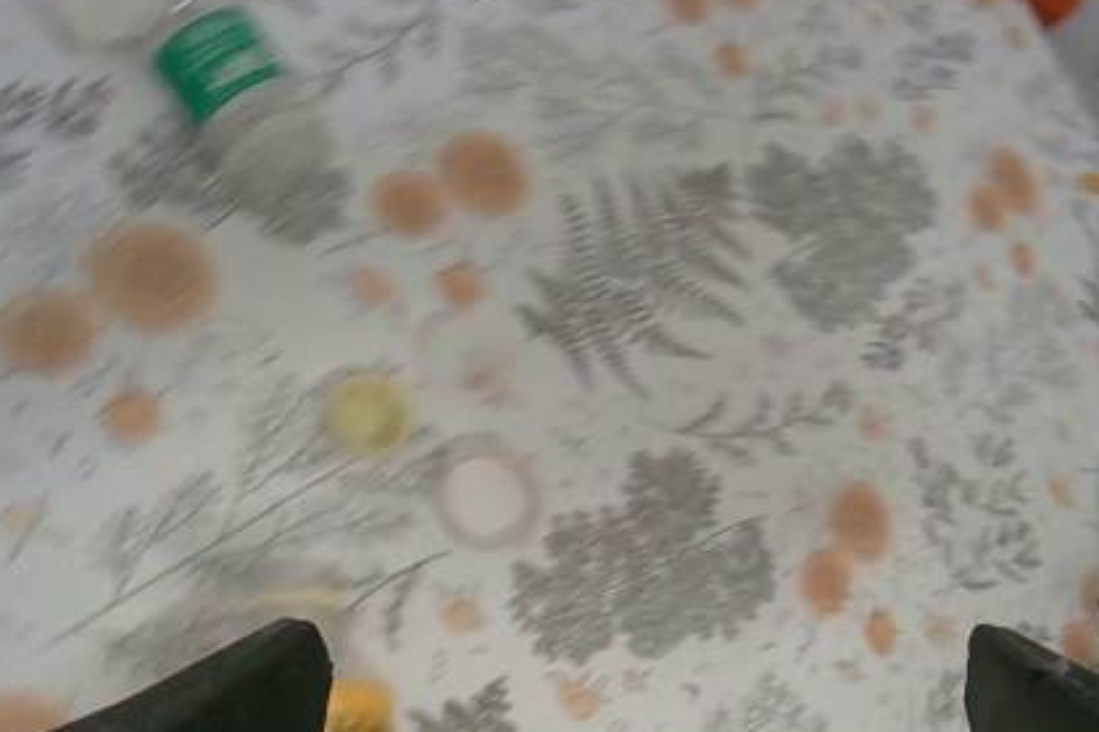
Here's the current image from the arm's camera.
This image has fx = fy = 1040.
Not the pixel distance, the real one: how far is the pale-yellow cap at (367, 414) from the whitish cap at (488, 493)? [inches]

Approx. 2.2 inches

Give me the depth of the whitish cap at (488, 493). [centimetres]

Approx. 40.8 centimetres

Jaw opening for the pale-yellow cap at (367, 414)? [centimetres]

Approx. 3.2 centimetres

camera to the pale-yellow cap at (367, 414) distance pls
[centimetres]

Approx. 39.0 centimetres

